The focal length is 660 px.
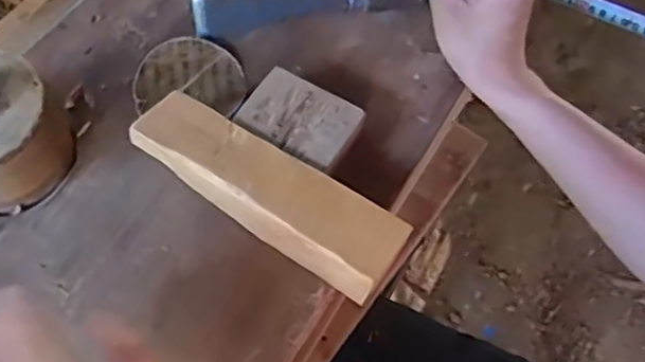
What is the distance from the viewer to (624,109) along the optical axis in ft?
4.962

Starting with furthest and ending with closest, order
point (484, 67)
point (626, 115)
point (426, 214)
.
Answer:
point (626, 115) > point (426, 214) > point (484, 67)

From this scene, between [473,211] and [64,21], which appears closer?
[64,21]

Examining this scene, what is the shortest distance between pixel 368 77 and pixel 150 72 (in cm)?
18.5

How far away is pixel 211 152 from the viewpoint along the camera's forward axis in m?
0.474

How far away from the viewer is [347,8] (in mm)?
590

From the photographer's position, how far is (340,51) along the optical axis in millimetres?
571

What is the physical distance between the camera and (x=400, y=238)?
17.96 inches

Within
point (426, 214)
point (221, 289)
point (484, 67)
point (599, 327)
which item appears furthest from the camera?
point (599, 327)

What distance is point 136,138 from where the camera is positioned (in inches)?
18.92

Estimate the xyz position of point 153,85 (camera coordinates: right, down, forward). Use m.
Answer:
(-0.143, -0.081, 0.541)

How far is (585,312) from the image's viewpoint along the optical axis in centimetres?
128.3

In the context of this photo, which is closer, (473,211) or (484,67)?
(484,67)

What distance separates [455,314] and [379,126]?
31.23 inches

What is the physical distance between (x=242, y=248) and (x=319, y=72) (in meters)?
0.174

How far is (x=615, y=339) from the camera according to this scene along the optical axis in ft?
4.168

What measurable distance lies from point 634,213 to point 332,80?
25.6cm

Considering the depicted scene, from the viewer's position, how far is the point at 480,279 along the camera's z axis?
1296 millimetres

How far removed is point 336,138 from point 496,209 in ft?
3.046

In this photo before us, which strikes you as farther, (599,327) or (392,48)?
(599,327)

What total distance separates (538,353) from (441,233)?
27.4cm

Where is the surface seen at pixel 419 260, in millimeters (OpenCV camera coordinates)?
(186, 153, 1293)

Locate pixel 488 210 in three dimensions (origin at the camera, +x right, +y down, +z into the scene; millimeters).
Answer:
(332, 57, 1354)
